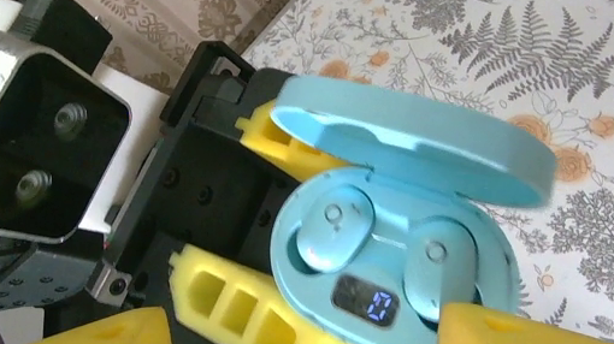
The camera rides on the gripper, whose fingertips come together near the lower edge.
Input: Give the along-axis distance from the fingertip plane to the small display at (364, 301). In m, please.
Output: 0.009
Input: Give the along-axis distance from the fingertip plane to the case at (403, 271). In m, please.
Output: 0.010
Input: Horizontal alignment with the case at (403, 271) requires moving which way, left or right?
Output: right
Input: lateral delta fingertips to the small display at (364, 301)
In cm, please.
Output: 1.3 to the right
